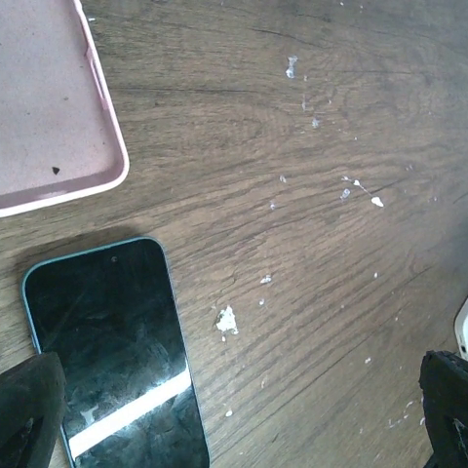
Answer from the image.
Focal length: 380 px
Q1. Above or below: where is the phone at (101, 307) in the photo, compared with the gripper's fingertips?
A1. Above

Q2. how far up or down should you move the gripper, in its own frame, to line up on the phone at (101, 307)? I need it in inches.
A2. 1.5 inches down

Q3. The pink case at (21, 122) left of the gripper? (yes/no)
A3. Yes

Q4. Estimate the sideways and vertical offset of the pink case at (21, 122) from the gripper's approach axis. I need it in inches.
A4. 3.9 inches left, 1.8 inches up

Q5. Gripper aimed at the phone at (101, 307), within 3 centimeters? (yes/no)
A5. No

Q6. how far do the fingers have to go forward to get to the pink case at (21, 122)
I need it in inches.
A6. 4.2 inches

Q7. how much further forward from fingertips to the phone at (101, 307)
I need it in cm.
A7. 8.3 centimeters

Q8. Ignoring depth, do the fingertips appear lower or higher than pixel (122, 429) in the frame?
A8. Higher

